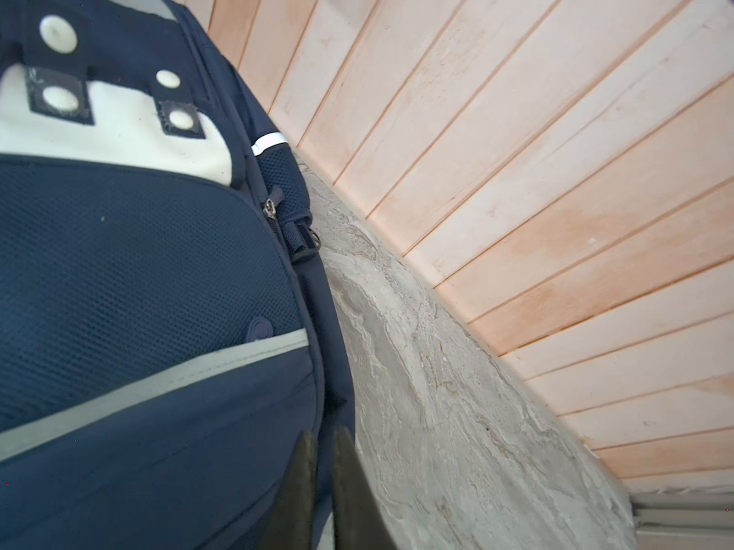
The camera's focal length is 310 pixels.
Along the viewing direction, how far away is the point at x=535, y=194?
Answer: 38.0 cm.
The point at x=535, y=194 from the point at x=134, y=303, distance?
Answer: 40.0 cm.
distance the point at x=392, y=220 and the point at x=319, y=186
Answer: 11.7 cm.
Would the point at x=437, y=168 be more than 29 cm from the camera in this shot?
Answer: Yes.
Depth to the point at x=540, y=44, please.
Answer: 31.7 cm.
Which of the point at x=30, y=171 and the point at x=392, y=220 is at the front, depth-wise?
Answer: The point at x=30, y=171.
